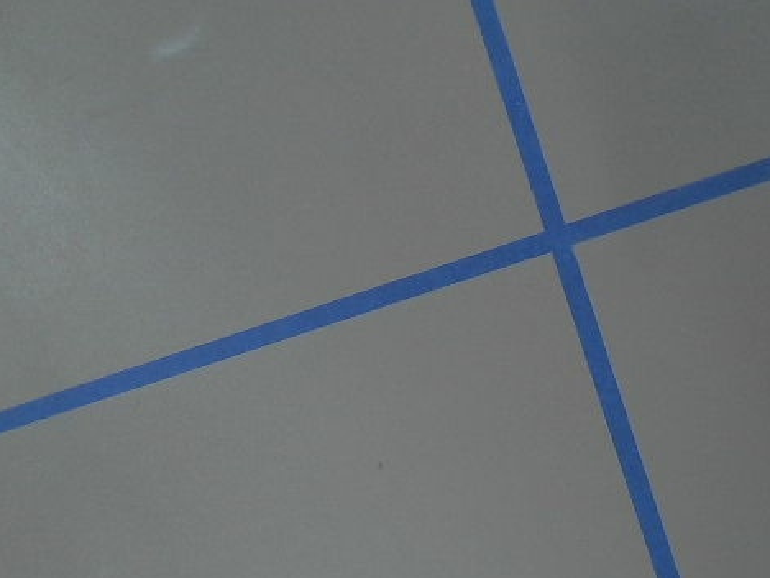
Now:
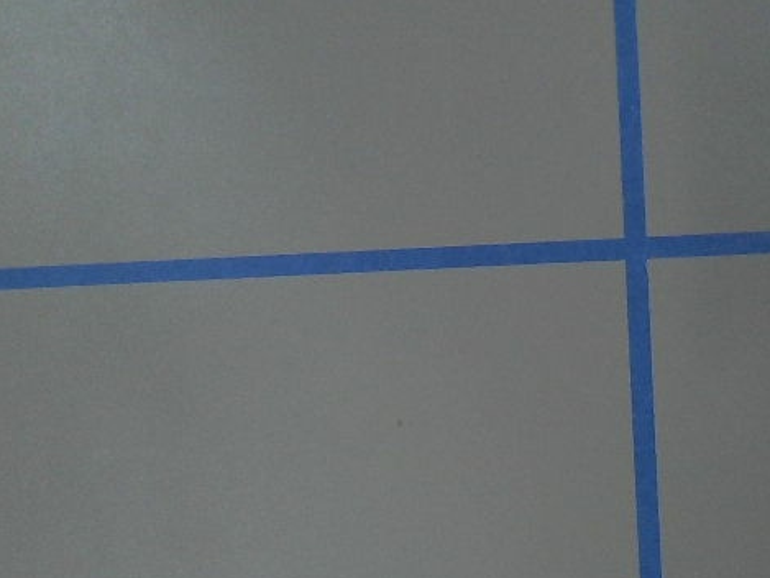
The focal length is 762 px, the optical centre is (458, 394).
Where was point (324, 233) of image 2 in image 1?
[258, 306]
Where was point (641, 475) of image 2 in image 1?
[622, 452]
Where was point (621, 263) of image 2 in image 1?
[548, 256]
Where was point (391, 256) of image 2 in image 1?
[328, 310]
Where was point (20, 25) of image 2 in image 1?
out of view
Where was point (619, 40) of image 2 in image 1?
[488, 42]
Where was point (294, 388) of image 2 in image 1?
[271, 460]
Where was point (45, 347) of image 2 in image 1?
[25, 486]
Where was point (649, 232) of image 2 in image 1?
[566, 219]
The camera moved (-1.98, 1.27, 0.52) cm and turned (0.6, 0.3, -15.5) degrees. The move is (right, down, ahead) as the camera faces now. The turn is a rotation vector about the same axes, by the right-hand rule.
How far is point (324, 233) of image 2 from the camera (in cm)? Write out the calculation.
In image 1: (258, 306)
Lens distortion: small
With the camera's turn undone = (258, 306) rotated by (-0.6, -0.3, 15.5) degrees = (284, 263)
Disparity in x = 284 − 324 = -40 px
Pixels from centre = 284 − 458 = -174 px
Depth = (focal length × move right − pixels from centre × move ahead) / disparity = (762 × (-1.98) − (-174) × 0.52) / (-40) = (-1508.76 − (-90.48)) / (-40) = -1418.28 / (-40) = 35.5 cm
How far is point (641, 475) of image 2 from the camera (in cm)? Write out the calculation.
In image 1: (622, 452)
Lens distortion: small
With the camera's turn undone = (622, 452) rotated by (-0.6, -0.3, 15.5) degrees = (596, 501)
Disparity in x = 596 − 641 = -45 px
Pixels from centre = 596 − 458 = 138 px
Depth = (focal length × move right − pixels from centre × move ahead) / disparity = (762 × (-1.98) − 138 × 0.52) / (-45) = (-1508.76 − 71.76) / (-45) = -1580.52 / (-45) = 35.1 cm
